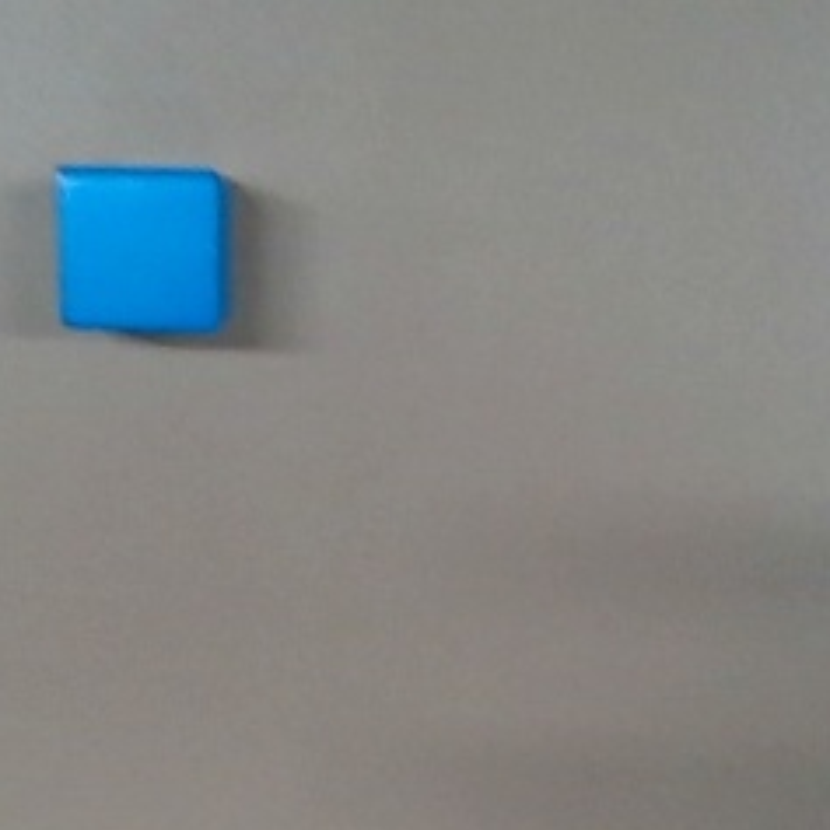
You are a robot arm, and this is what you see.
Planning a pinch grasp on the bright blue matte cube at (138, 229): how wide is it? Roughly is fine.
5 centimetres
